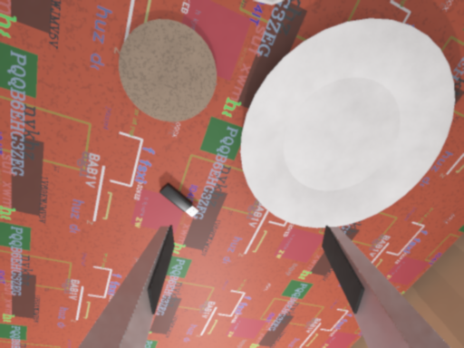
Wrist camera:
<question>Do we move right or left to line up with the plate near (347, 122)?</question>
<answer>Right.</answer>
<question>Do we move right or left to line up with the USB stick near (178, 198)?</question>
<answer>Left.</answer>
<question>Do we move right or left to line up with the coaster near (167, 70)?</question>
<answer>Left.</answer>
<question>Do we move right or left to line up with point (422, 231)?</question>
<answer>Right.</answer>
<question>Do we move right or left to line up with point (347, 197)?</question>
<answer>Right.</answer>
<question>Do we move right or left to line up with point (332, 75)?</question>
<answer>Right.</answer>
